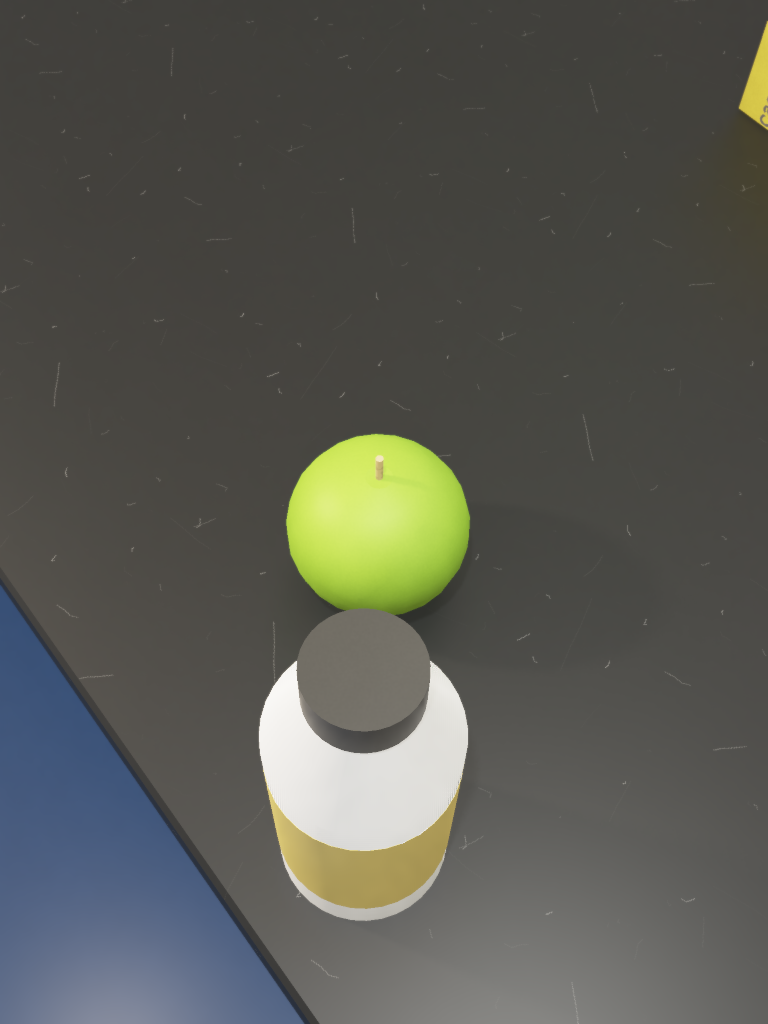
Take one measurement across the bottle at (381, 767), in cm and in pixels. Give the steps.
True span ≈ 5.0 cm
Endpoints: (259, 743), (459, 783)
Span in the image = sqrt((459 - 259)^2 + (783 - 743)^2) = 204 px
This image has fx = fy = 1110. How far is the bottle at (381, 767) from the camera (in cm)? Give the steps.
Distance from the camera = focal length * true span / span in the image = 1110 * 5.0 / 204 = 27.2 cm
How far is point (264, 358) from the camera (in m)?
0.46
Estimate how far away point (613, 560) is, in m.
0.41
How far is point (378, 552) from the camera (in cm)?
34.8
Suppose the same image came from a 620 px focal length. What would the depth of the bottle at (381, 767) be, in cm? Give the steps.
Distance from the camera = focal length * true span / span in the image = 620 * 5.0 / 204 = 15.2 cm
